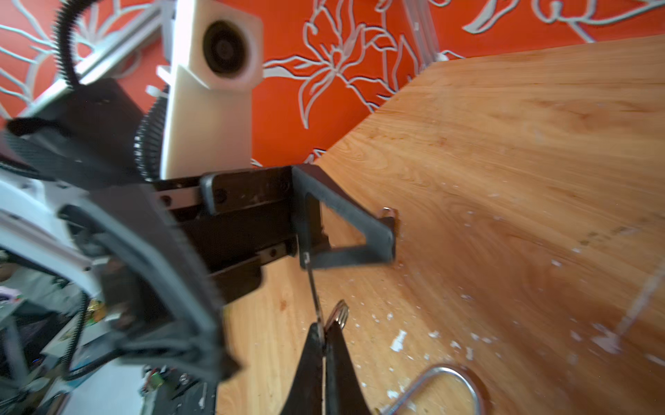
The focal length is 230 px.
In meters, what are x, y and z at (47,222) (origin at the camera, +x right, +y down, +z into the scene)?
(-0.247, 0.019, 0.208)

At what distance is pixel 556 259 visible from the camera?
0.199 metres

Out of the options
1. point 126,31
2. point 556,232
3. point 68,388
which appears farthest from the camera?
point 68,388

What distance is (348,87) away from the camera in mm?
648

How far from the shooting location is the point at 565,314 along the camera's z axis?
0.569 ft

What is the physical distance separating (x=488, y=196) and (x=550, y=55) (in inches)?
12.13

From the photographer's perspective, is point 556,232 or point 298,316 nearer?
point 556,232

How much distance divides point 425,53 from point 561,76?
1.296ft

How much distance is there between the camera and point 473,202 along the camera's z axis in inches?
11.03

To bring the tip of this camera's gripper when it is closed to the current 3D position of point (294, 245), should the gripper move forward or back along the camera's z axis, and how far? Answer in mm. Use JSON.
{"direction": "forward", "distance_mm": 76}

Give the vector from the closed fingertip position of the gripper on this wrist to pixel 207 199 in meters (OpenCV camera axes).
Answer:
(-0.060, -0.051, 0.027)

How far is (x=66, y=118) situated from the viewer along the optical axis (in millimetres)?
140

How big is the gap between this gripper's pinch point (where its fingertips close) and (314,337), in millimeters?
14

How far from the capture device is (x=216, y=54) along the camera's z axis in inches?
4.29

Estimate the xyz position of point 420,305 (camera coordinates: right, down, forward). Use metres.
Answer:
(0.097, 0.099, 0.234)

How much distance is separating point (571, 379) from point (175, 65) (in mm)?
285

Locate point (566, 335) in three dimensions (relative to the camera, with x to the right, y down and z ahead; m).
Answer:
(0.172, 0.091, 0.166)

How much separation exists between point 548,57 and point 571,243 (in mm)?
354

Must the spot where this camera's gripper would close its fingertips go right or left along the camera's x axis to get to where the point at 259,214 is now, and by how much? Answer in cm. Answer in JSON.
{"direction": "left", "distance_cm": 3.9}

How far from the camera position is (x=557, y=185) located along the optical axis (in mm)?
239

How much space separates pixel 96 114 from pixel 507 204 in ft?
1.198

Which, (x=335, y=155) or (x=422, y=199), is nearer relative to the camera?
(x=422, y=199)

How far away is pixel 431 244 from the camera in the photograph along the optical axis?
0.898 feet

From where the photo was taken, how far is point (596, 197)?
0.213 metres

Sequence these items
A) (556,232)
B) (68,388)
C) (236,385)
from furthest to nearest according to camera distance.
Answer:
(68,388)
(236,385)
(556,232)

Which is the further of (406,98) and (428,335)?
(406,98)

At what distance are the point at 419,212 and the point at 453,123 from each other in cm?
19.4
